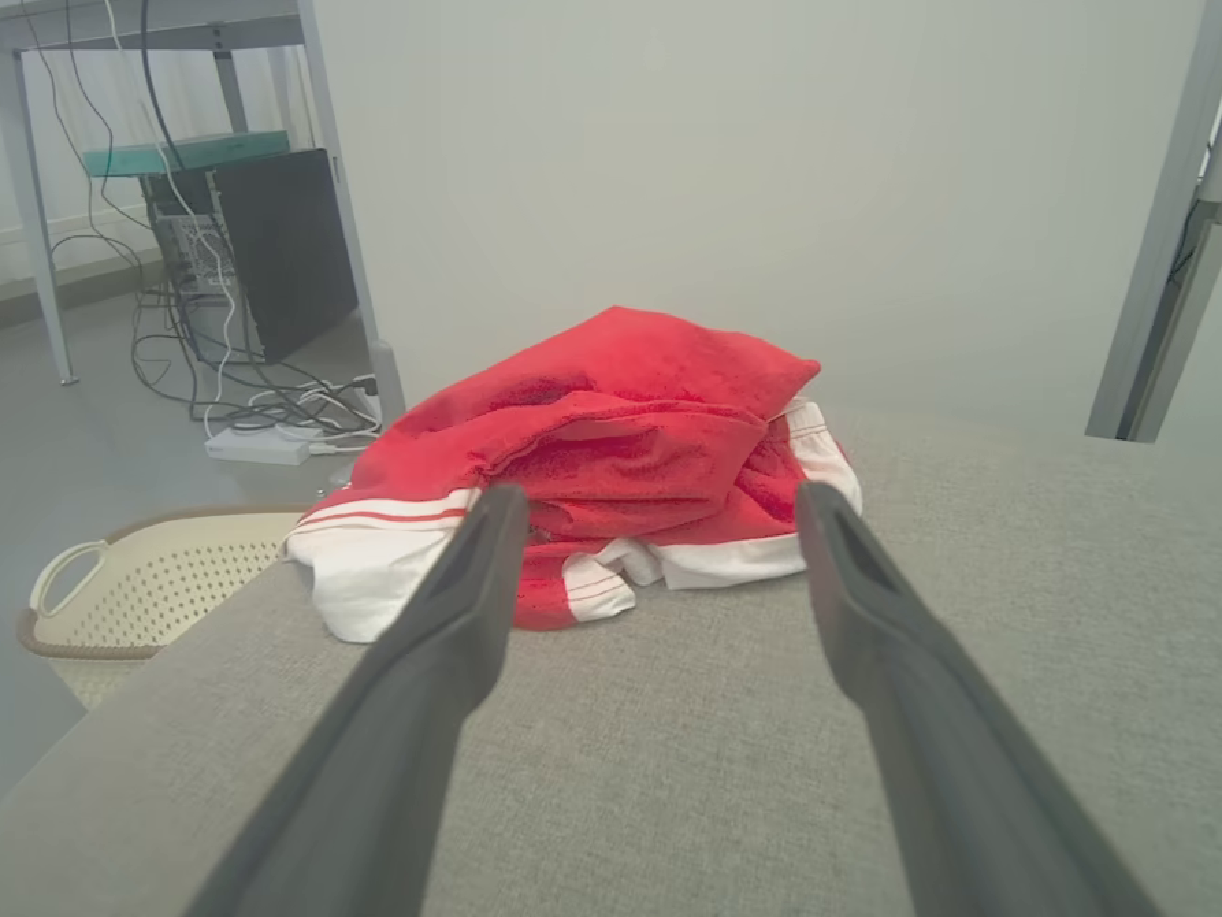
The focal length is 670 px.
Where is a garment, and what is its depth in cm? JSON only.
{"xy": [605, 440], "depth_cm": 27.0}
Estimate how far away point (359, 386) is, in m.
1.221
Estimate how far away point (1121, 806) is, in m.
0.204
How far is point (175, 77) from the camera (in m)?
1.547
